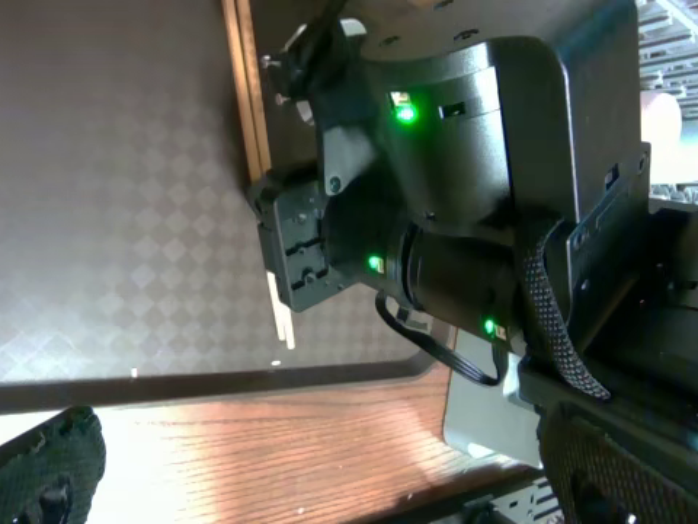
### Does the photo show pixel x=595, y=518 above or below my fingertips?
below

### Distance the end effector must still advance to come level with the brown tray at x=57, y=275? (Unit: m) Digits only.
0.163

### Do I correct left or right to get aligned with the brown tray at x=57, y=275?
left

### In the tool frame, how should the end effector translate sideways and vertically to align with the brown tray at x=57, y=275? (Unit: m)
left by 0.146 / down by 0.051

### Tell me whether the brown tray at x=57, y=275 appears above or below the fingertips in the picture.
above

